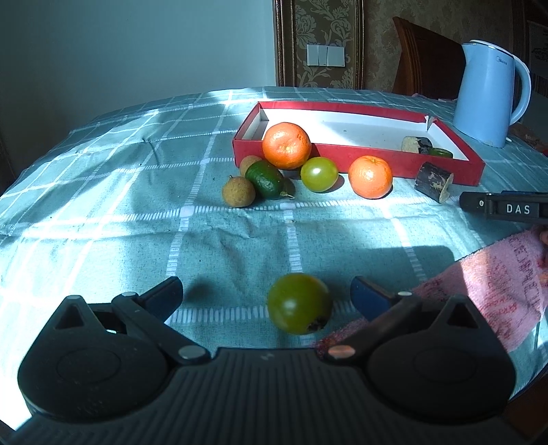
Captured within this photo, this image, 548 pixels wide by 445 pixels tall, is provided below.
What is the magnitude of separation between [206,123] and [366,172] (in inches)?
12.78

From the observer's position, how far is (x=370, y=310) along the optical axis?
11.2cm

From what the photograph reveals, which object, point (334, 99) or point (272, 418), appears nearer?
point (272, 418)

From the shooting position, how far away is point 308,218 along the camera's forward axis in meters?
0.21

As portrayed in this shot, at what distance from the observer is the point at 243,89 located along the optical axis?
0.67 m

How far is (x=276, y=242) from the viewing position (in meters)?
0.19

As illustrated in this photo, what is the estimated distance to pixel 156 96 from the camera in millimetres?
818

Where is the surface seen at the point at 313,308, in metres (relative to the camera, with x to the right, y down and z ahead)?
(0.022, 0.044, 0.115)

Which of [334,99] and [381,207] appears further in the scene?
[334,99]

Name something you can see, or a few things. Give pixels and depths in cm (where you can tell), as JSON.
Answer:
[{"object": "dark green fruit", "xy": [264, 175], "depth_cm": 22.2}, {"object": "pink towel", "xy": [497, 291]}, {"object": "red box", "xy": [343, 151], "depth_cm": 24.8}, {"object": "pale green tomato", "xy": [319, 174], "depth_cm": 22.7}, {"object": "dark green tomato", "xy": [299, 303], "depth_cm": 11.6}]

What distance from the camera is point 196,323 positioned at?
13.8 centimetres

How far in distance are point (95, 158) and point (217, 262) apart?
0.34 metres

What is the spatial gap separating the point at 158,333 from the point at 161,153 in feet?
1.06

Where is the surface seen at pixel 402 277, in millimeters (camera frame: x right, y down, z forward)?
(94, 42, 157)

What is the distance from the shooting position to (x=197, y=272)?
0.17 meters

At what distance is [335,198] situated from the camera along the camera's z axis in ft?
0.78

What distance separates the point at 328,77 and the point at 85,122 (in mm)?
995

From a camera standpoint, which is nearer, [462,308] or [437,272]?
[462,308]
